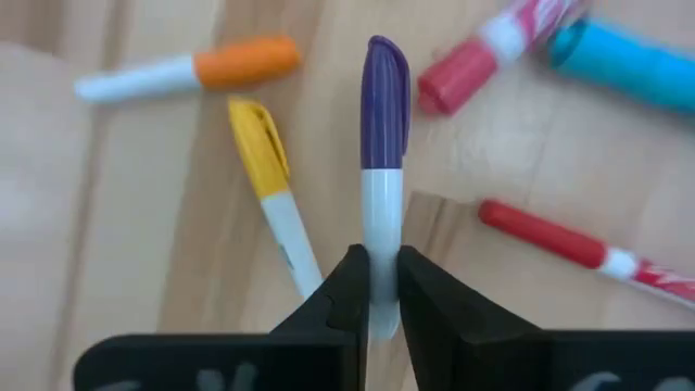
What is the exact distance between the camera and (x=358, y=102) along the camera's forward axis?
13.1 cm

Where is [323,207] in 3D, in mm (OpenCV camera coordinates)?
(-10, 4, 134)

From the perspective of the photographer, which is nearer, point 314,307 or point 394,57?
point 314,307

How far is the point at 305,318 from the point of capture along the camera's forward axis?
0.207 ft

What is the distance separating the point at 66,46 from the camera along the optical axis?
13.3 centimetres

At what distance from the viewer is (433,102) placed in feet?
0.402

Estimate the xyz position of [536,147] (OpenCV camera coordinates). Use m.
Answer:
(0.068, -0.018, 0.126)

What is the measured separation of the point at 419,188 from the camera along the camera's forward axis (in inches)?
5.13

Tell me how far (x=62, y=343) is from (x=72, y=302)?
19 millimetres

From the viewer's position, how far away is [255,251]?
137 millimetres

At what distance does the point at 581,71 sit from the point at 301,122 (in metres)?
0.097

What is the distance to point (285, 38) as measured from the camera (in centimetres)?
12.8

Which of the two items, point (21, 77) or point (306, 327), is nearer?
point (306, 327)

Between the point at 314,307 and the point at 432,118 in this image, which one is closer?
the point at 314,307

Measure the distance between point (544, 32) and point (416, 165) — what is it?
0.061m

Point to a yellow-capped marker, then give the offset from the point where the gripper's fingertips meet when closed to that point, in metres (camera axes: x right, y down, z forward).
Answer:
(266, 163), offset (-0.040, -0.031, 0.019)

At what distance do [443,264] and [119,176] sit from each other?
0.429 feet

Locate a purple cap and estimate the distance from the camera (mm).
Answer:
(384, 129), 97 mm

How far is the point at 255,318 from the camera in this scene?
140 millimetres
